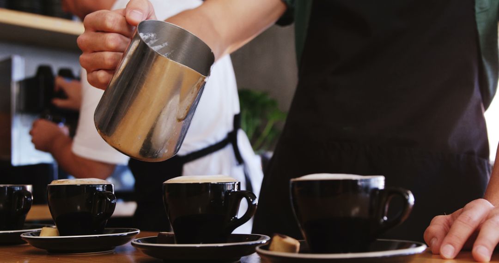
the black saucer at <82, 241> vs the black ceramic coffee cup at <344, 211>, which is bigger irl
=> the black saucer
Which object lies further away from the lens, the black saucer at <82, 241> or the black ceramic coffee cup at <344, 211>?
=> the black saucer
